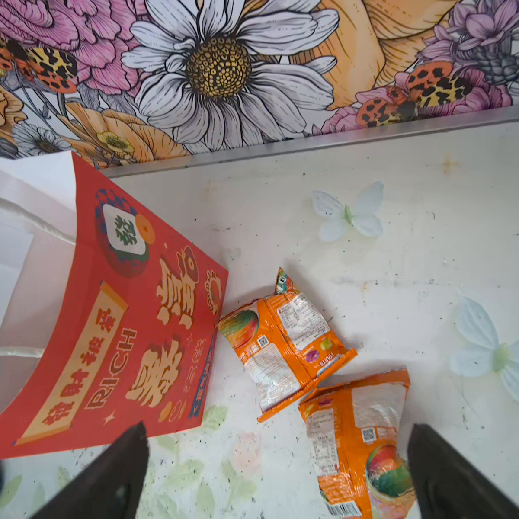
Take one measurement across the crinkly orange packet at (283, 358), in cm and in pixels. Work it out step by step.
Physical size ≈ 13.1 cm
Edges: (240, 308), (311, 391)
Size in the image = √((311 - 240)² + (391 - 308)²) = 109 px
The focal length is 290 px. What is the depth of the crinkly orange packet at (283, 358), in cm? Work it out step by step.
Depth = focal length × physical size / size in the image = 290 × 13.1 / 109 = 34.9 cm
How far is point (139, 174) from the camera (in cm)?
58.5
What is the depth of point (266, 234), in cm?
45.2
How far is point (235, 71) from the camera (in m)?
0.406
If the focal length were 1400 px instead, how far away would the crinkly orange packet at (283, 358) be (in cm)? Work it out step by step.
Depth = focal length × physical size / size in the image = 1400 × 13.1 / 109 = 168.3 cm
